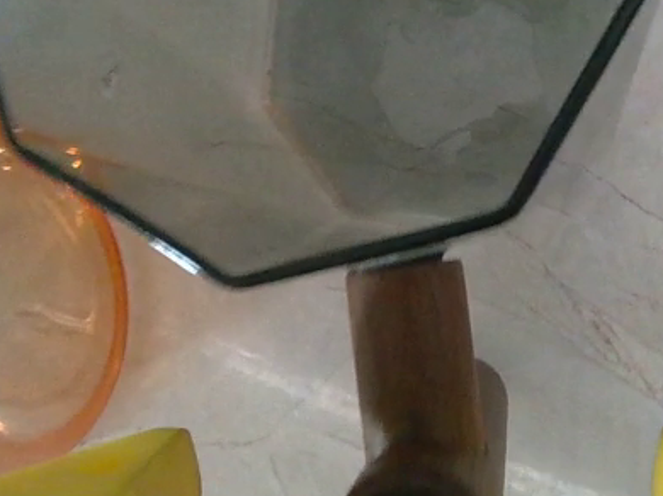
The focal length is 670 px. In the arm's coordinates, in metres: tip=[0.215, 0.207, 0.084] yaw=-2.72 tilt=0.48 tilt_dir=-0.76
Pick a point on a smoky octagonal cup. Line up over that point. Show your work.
Smoky octagonal cup: pixel (320, 24)
Spot straight below the gripper: (422, 462)
Offset right in the image ~ -0.039 m
Offset up in the image ~ 0.082 m
Image right, in the arm's axes = (cos(yaw), sin(yaw)) = (cos(-2.72), sin(-2.72)) = (-0.912, -0.409)
Image up, in the arm's axes = (-sin(yaw), cos(yaw)) = (0.409, -0.912)
Move = offset right * image right + offset up * image up = -0.039 * (-0.912, -0.409) + 0.082 * (0.409, -0.912) = (0.069, -0.059) m
Target = tip + move = (0.215, 0.207) + (0.069, -0.059) = (0.284, 0.148) m
Distance to move = sqrt(0.069**2 + (-0.059)**2) = 0.091 m
Lined up before the move (within 0.02 m)? 0.091 >= 0.02, so no
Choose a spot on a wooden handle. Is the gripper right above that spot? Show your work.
Wooden handle: pixel (412, 432)
Spot straight below the gripper: (422, 462)
Offset right in the image ~ 0.000 m
Offset up in the image ~ 0.008 m
Image right, in the arm's axes = (cos(yaw), sin(yaw)) = (cos(-2.72), sin(-2.72)) = (-0.912, -0.409)
Image up, in the arm's axes = (-sin(yaw), cos(yaw)) = (0.409, -0.912)
Move = offset right * image right + offset up * image up = 0.000 * (-0.912, -0.409) + 0.008 * (0.409, -0.912) = (0.003, -0.007) m
Target = tip + move = (0.215, 0.207) + (0.003, -0.007) = (0.218, 0.200) m
Distance to move = sqrt(0.003**2 + (-0.007)**2) = 0.008 m
Lined up (within 0.02 m)? 0.008 < 0.02, so yes
